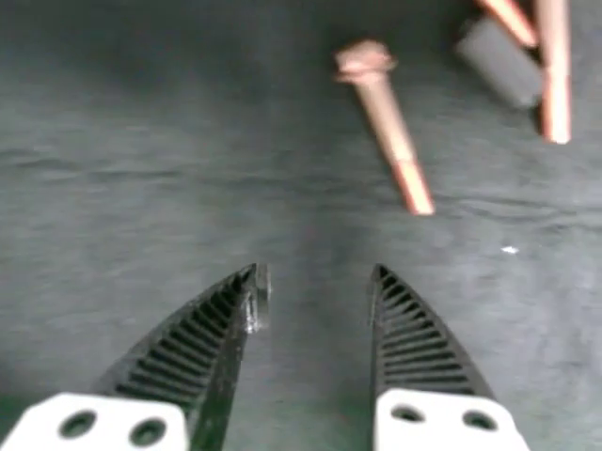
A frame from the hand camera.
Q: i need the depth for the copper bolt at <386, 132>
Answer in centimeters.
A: ~17.2 cm
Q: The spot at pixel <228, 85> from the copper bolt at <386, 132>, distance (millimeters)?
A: ~66 mm
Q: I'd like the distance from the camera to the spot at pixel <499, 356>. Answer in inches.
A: ~8.8 in
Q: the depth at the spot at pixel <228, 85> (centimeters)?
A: ~17.0 cm
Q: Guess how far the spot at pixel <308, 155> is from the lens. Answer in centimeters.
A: ~18.1 cm
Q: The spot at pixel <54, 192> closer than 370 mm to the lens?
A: yes
